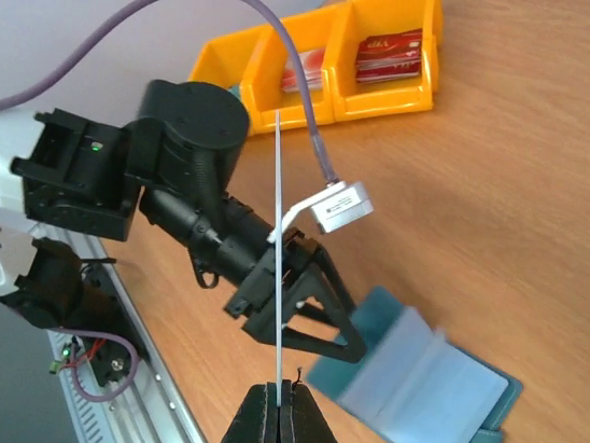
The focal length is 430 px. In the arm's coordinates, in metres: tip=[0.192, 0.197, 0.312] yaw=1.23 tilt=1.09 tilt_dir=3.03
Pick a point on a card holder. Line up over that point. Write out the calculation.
Card holder: at (430, 393)
Spot straight below the gripper: (278, 405)
Gap right in the image ≈ 0.015 m
Gap up in the image ≈ 0.077 m
Image right, in the arm's axes = (cos(yaw), sin(yaw)) = (cos(1.23), sin(1.23)) = (0.334, 0.942)
Image up, in the arm's axes = (-sin(yaw), cos(yaw)) = (-0.942, 0.334)
Move = gap right · image right + gap up · image up = 0.015 · (0.334, 0.942) + 0.077 · (-0.942, 0.334) = (-0.068, 0.040) m
Target = tip + move = (0.192, 0.197) + (-0.068, 0.040) = (0.124, 0.237) m
Distance to move = √((-0.068)² + 0.040²) = 0.079 m
Lined up already (within 0.02 m)? 0.079 ≥ 0.02, so no
